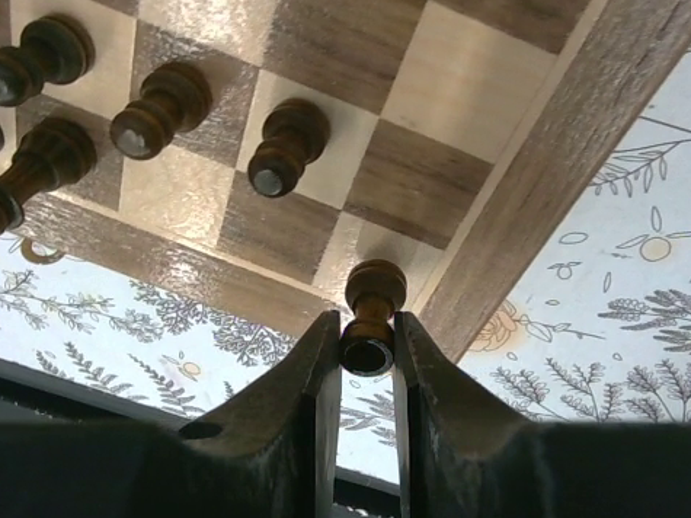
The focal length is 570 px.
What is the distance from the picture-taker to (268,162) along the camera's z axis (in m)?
0.122

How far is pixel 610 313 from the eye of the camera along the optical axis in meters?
0.193

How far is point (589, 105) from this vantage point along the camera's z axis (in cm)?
12.6

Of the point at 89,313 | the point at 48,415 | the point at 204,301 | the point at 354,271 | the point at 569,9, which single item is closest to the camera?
the point at 569,9

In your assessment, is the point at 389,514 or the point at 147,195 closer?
the point at 147,195

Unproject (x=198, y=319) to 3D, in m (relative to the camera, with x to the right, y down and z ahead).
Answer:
(-0.059, 0.024, 0.231)

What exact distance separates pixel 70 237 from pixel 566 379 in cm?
18.2

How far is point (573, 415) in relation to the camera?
0.746 feet

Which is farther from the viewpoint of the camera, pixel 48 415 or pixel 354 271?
pixel 48 415

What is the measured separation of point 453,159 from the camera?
0.462 feet

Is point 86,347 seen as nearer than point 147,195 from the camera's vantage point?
No

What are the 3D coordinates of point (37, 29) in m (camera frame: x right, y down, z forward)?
(-0.071, -0.053, 0.132)

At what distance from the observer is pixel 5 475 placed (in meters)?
0.033

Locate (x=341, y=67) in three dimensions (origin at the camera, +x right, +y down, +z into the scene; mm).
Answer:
(-1, -44, 132)

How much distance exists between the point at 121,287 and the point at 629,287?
0.187m

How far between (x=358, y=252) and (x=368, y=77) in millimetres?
52

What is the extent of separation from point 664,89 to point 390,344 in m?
0.098

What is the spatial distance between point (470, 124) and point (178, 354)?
0.168 metres

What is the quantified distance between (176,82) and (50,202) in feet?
0.224

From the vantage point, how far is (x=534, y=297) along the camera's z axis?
19.4 centimetres

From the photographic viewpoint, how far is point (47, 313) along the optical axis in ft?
0.807

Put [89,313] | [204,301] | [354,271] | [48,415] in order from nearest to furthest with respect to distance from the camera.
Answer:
[354,271] → [204,301] → [89,313] → [48,415]

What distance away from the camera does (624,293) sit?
0.187 m
